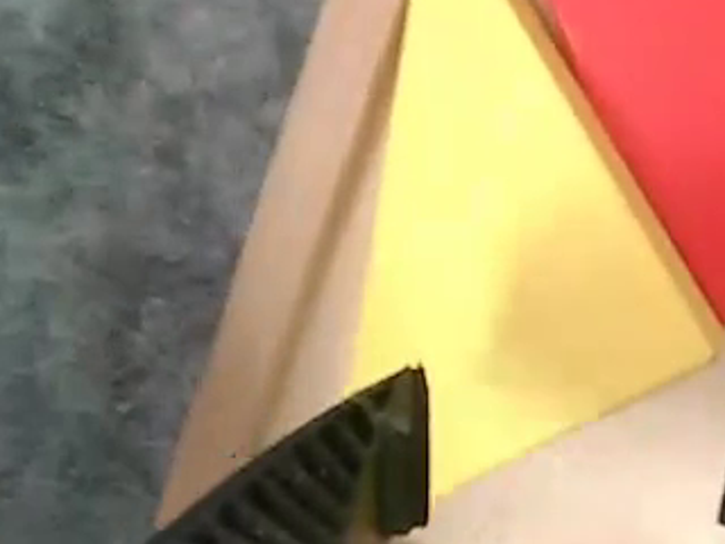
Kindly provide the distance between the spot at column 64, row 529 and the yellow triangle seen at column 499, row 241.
The straight-line distance between the spot at column 64, row 529 and the yellow triangle seen at column 499, row 241 is 0.09 metres.
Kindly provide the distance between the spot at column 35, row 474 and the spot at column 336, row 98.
The straight-line distance between the spot at column 35, row 474 and the spot at column 336, row 98 is 0.08 metres.
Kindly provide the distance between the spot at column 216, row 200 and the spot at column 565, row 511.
The straight-line distance between the spot at column 216, row 200 and the spot at column 565, row 511 is 0.07 metres.
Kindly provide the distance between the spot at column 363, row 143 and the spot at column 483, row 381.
The straight-line distance between the spot at column 363, row 143 and the spot at column 483, row 381 is 0.04 metres.
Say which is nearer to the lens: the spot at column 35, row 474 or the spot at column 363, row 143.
When the spot at column 35, row 474 and the spot at column 363, row 143 are compared by distance to the camera, the closer is the spot at column 363, row 143.
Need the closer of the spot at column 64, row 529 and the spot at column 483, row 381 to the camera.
Weighing the spot at column 64, row 529 against the spot at column 483, row 381 for camera distance, the nearer is the spot at column 483, row 381.
